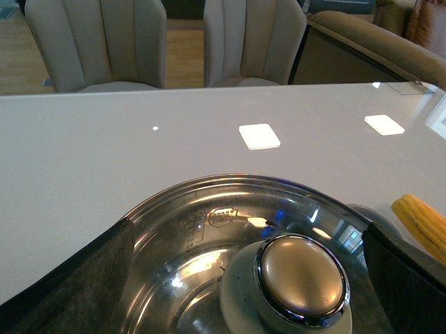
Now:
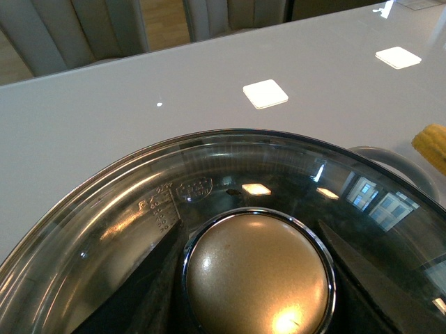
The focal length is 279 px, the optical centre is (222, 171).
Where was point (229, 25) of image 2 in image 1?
[240, 72]
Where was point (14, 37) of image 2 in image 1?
[46, 49]
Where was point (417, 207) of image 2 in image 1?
hidden
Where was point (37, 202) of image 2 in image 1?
[64, 206]
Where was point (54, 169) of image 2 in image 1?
[81, 178]
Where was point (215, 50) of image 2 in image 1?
[233, 97]
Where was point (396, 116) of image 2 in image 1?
[380, 181]
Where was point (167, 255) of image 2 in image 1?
on the gripper
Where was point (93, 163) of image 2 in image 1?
[117, 179]
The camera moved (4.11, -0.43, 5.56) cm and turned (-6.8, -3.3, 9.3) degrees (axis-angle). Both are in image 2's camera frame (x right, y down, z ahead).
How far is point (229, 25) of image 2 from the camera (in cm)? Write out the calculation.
In image 1: (240, 72)
Lens distortion: small
Without the rotation = (240, 72) rotated by (6.8, 3.3, -9.3) degrees = (238, 29)
Parallax in x = 238 - 229 = 9 px, too small to triangulate
Estimated depth ≈ 126.3 cm
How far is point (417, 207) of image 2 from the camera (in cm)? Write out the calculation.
In image 1: hidden, so can't triangulate
Estimated depth ≈ 16.3 cm
